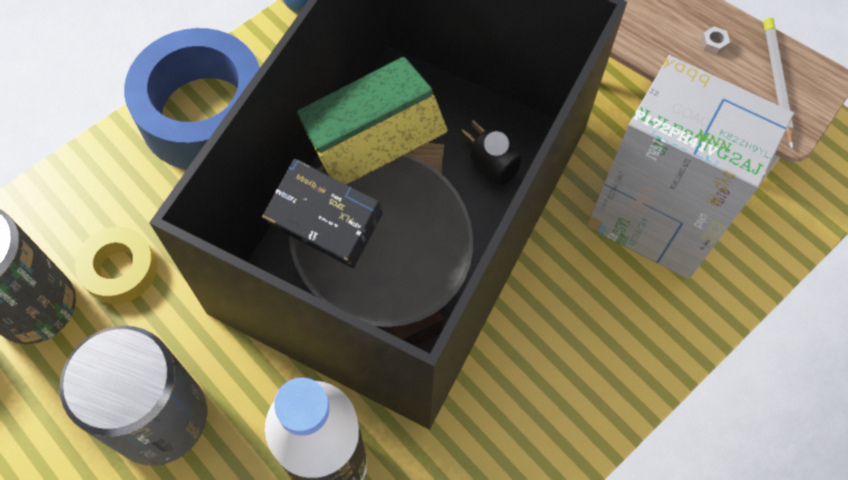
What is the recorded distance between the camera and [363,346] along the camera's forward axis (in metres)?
0.56

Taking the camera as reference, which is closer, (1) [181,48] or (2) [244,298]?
(2) [244,298]

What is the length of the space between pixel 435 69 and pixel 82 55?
1386 millimetres

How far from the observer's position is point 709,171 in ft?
1.95

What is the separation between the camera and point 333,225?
1.943ft

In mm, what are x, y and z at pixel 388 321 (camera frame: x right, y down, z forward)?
(-26, 59, 646)

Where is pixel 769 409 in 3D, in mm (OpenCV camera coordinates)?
(632, 310, 1636)

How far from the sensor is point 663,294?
2.372ft

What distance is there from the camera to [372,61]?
796 millimetres

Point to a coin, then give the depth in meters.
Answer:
(496, 143), 0.730 meters

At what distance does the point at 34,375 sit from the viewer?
0.69m

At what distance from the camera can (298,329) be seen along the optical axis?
1.988ft

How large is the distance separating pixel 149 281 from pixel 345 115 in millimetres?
225

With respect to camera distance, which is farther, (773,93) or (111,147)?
(111,147)

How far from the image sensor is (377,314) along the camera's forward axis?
66.3 centimetres

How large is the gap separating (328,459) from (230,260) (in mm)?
134

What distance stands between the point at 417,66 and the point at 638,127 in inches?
10.67

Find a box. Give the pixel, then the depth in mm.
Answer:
(687, 166), 603 mm

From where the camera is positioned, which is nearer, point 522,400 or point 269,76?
point 269,76
